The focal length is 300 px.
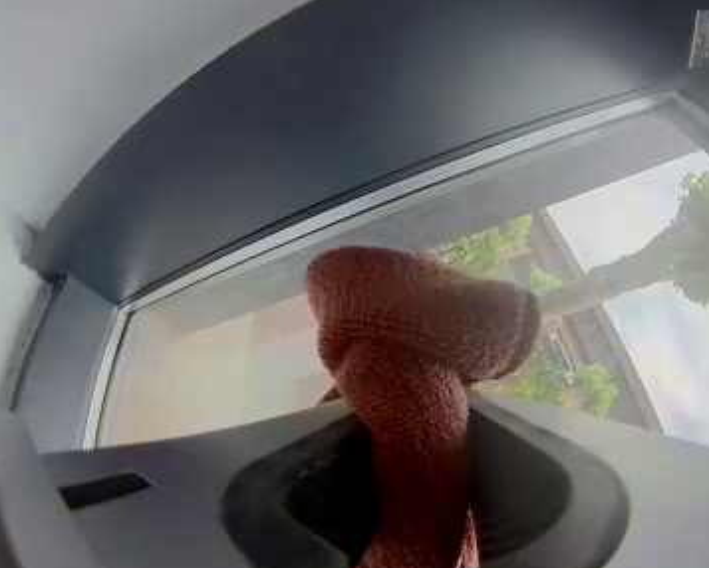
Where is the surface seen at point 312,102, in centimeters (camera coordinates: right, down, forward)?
(-2.8, -10.2, 15.5)

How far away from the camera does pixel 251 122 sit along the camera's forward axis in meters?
0.167

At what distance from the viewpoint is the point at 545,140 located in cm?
15.5

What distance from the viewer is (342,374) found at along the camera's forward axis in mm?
89

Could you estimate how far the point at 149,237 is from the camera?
0.240 m

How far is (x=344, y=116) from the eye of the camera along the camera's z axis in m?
0.160

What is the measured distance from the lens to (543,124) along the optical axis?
0.483 feet

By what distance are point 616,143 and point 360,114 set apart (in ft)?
0.574

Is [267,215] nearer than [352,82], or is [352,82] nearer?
[352,82]

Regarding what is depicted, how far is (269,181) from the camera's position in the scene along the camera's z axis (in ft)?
0.651

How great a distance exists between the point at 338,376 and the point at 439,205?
150 mm

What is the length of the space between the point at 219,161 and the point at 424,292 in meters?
0.172

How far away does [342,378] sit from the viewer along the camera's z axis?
8.9 cm

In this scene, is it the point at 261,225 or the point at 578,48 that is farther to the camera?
the point at 261,225

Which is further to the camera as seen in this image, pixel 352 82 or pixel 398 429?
pixel 352 82

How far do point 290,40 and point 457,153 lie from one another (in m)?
0.120

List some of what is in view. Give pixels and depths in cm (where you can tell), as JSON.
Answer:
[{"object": "glass", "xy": [674, 277]}, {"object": "bunched cloth", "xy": [404, 396], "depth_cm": 7.9}]

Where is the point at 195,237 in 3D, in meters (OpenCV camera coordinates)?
(-0.130, -0.035, 0.240)
